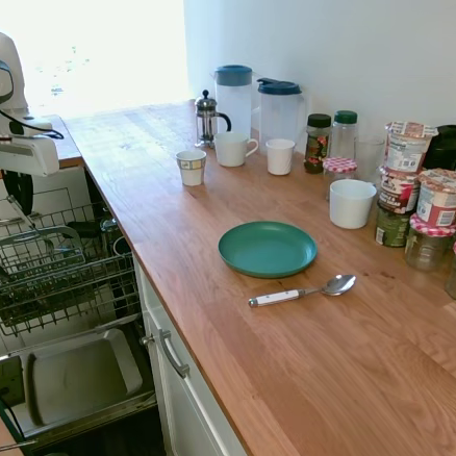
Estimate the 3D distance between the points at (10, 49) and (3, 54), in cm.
2.3
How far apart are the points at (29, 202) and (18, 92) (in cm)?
22.7
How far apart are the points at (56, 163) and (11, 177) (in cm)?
11.4
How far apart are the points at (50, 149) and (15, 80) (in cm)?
13.4
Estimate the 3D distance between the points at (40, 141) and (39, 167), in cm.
5.1
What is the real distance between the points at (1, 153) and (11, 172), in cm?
4.3
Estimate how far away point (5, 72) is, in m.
0.710
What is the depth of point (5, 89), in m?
0.713
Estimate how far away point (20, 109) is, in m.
0.780
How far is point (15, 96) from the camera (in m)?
0.767
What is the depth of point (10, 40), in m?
0.750
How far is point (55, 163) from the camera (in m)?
0.816
